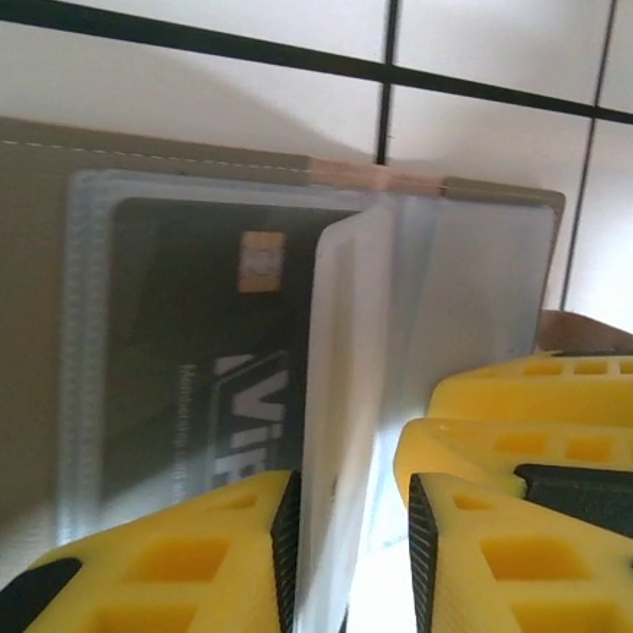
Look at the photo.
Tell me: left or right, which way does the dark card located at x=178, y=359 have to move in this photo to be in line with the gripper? Right
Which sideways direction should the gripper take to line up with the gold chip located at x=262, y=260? Left
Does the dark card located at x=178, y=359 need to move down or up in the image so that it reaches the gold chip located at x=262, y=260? Up
